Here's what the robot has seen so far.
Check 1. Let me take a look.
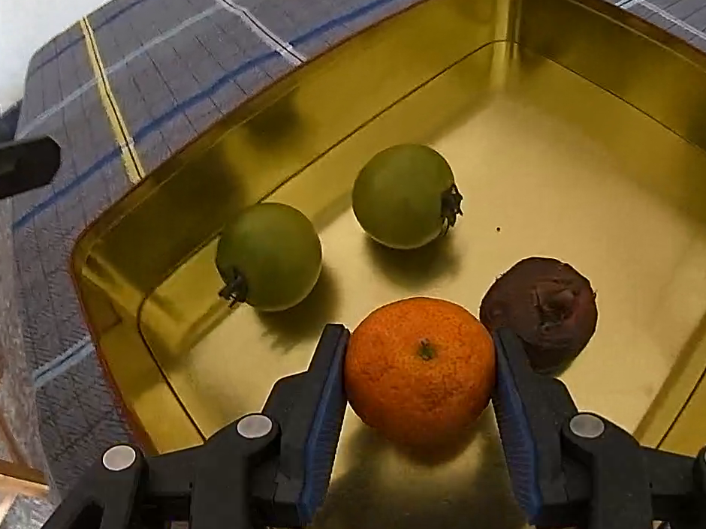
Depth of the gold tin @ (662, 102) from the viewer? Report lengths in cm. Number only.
19.1
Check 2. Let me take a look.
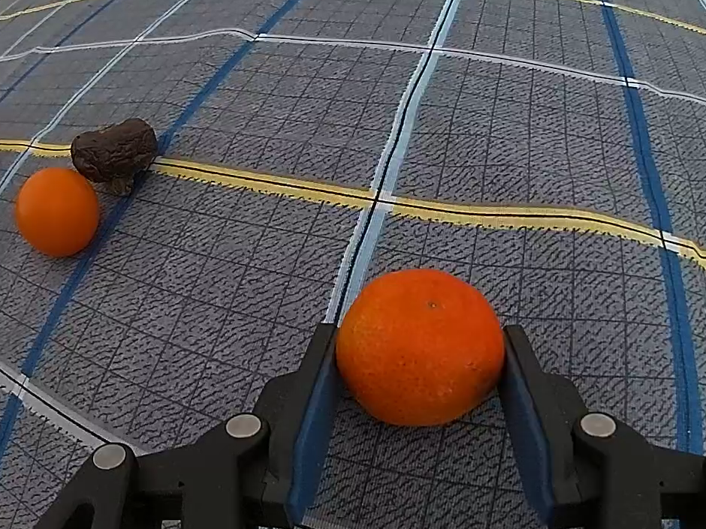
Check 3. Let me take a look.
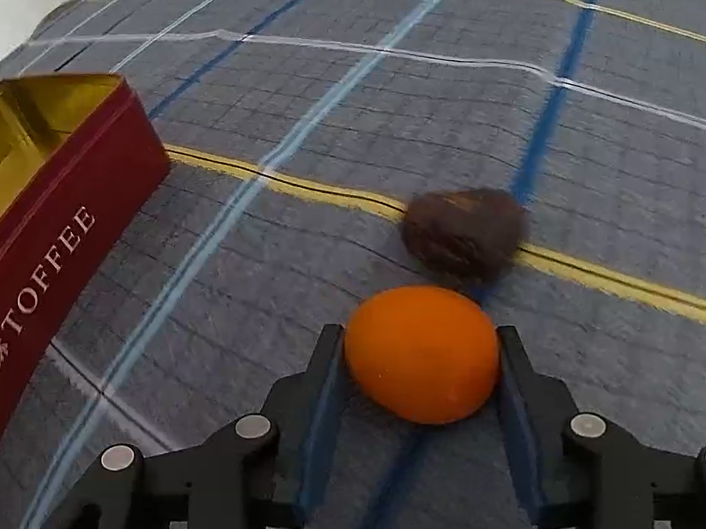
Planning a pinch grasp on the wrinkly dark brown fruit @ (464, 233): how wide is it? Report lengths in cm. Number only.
3.5
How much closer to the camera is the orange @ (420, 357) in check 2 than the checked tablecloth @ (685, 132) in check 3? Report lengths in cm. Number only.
9.3
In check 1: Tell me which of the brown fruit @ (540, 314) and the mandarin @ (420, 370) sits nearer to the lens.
mandarin
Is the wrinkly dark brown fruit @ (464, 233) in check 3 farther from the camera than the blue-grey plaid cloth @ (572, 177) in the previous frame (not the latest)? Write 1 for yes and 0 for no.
0
